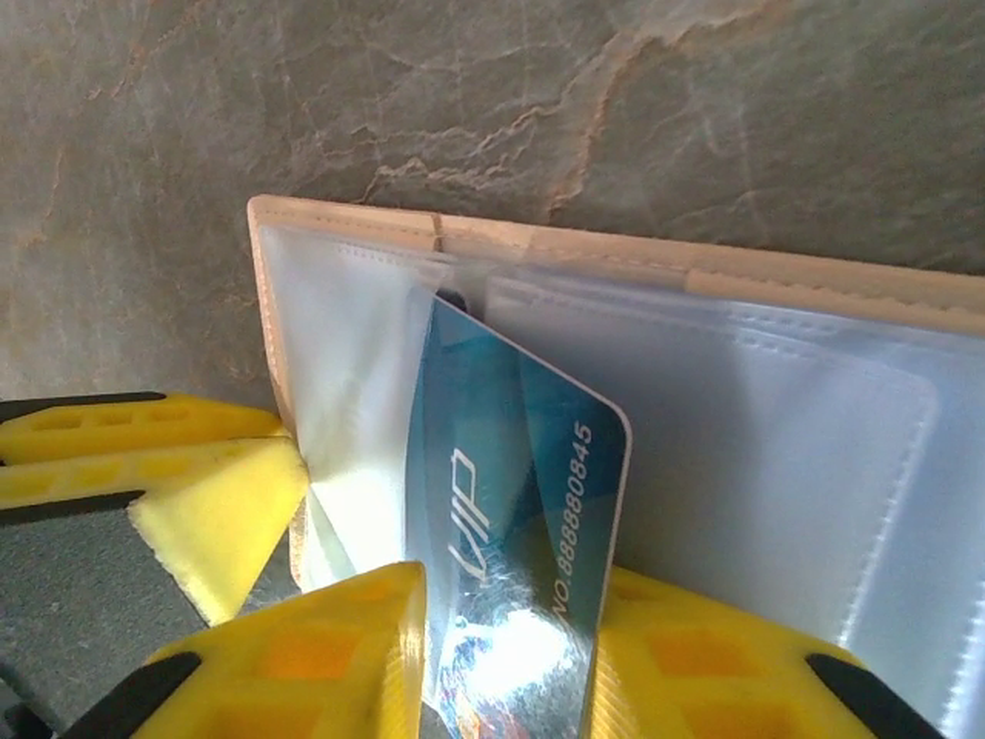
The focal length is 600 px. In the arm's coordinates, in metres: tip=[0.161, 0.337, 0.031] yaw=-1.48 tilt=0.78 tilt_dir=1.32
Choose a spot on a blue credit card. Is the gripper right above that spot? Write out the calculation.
Blue credit card: pixel (517, 453)
Going straight down, the gripper lands at: (501, 590)
Gap right in the image ≈ 0.006 m
Gap up in the image ≈ 0.026 m
Image right, in the arm's axes = (cos(yaw), sin(yaw)) = (cos(-1.48), sin(-1.48)) = (0.091, -0.996)
Image up, in the arm's axes = (-sin(yaw), cos(yaw)) = (0.996, 0.091)
Move = gap right · image right + gap up · image up = 0.006 · (0.091, -0.996) + 0.026 · (0.996, 0.091) = (0.026, -0.004) m
New position = tip + move = (0.161, 0.337) + (0.026, -0.004) = (0.187, 0.333) m
Distance to move = √(0.026² + (-0.004)²) = 0.026 m
Lined up (within 0.02 m)? 0.026 ≥ 0.02, so no
